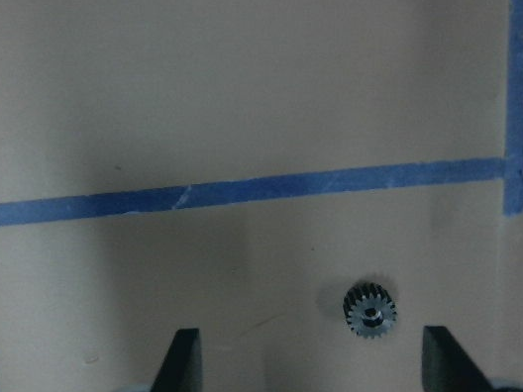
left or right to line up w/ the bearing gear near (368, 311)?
right
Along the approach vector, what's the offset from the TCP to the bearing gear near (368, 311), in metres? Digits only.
0.040
